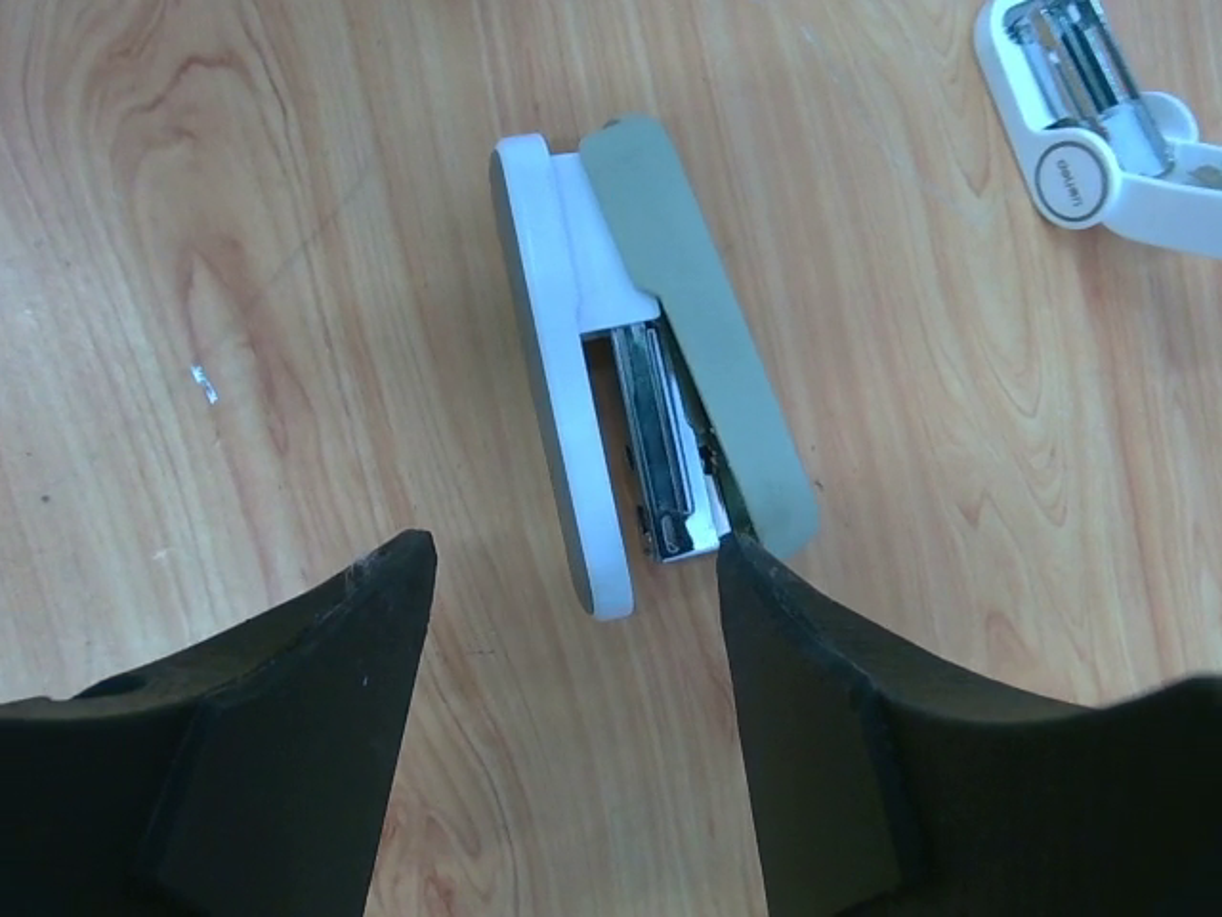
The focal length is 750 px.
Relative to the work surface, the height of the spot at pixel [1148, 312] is 0 mm.
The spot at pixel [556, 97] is 0 mm above the work surface.
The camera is 180 mm above the work surface.
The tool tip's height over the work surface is 33 mm.
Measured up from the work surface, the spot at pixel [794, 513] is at 27 mm.
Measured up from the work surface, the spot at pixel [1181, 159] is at 26 mm.
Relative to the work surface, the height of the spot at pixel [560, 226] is 28 mm.
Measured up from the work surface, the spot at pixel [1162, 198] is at 34 mm.
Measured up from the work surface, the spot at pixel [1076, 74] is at 15 mm.
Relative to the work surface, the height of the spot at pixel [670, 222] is 28 mm.
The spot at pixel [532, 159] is 28 mm above the work surface.
